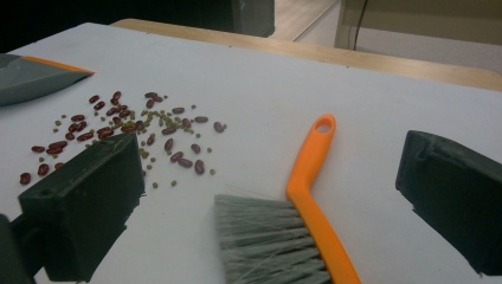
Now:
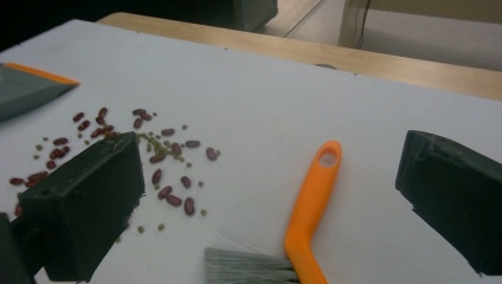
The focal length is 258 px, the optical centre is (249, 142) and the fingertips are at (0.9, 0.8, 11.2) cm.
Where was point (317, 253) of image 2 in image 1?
[316, 197]
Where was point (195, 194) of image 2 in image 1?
[205, 158]
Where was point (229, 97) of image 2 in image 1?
[233, 83]
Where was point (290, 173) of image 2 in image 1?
[290, 141]
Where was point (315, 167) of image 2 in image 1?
[312, 134]
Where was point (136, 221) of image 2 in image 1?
[151, 179]
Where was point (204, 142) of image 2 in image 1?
[211, 118]
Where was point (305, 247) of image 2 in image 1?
[305, 191]
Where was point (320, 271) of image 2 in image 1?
[318, 209]
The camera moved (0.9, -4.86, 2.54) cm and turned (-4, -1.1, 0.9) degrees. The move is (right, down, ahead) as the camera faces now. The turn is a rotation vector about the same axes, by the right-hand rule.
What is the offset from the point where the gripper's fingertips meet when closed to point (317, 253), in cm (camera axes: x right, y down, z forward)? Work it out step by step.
In image 1: (316, 197)
Lens distortion: small
With the camera's turn undone = (316, 197) rotated by (4, 1.1, -0.9) degrees = (321, 178)
Shift in y = 178 - 253 = -75 px
Pixels from centre = 178 - 142 = 36 px
Depth = (focal length * move down - pixels from centre * move ahead) / shift = (258 * (-4.86) - 36 * 2.54) / (-75) = (-1253.88 - 91.44) / (-75) = -1345.32 / (-75) = 17.9 cm
Right of the camera = (x - centre x) * depth / focal length = (317 - 249) * 17.9 / 258 = 4.7 cm
Down from the camera = (y - centre y) * depth / focal length = (253 - 142) * 17.9 / 258 = 7.7 cm
Offset = (right, down, depth) - fingertips = (4.7, 7.7, 17.9) - (0.9, 0.8, 11.2) = (3.8, 6.9, 6.7) cm
If I closed now, would that point be between the fingertips? no
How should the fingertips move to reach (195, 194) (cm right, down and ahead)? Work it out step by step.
In image 1: (205, 158)
Lens distortion: small
With the camera's turn undone = (205, 158) rotated by (4, 1.1, -0.9) degrees = (210, 141)
Shift in y = 141 - 194 = -53 px
Pixels from centre = 141 - 142 = -1 px
Depth = (focal length * move down - pixels from centre * move ahead) / shift = (258 * (-4.86) - (-1) * 2.54) / (-53) = (-1253.88 - (-2.54)) / (-53) = -1251.34 / (-53) = 23.6 cm
Right of the camera = (x - centre x) * depth / focal length = (195 - 249) * 23.6 / 258 = -4.9 cm
Down from the camera = (y - centre y) * depth / focal length = (194 - 142) * 23.6 / 258 = 4.8 cm
Offset = (right, down, depth) - fingertips = (-4.9, 4.8, 23.6) - (0.9, 0.8, 11.2) = (-5.8, 4.0, 12.4) cm
If I closed now, would that point be between the fingertips? no
